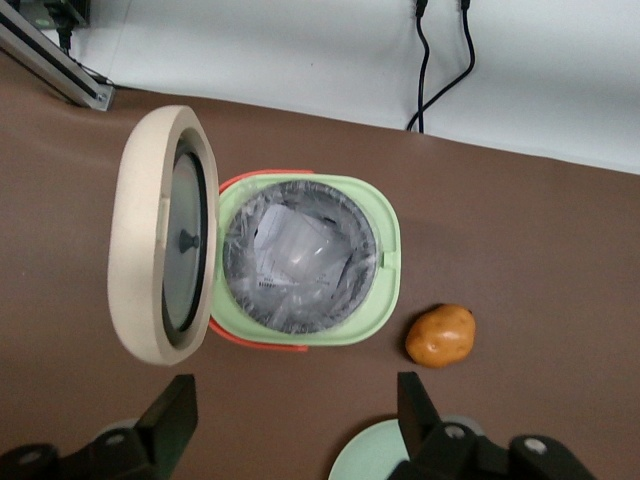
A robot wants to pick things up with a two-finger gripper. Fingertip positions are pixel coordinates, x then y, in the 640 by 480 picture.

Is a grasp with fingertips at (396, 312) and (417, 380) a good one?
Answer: No

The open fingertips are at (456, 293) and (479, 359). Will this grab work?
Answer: No

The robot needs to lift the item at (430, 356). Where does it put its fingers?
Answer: [[425, 304], [454, 368]]

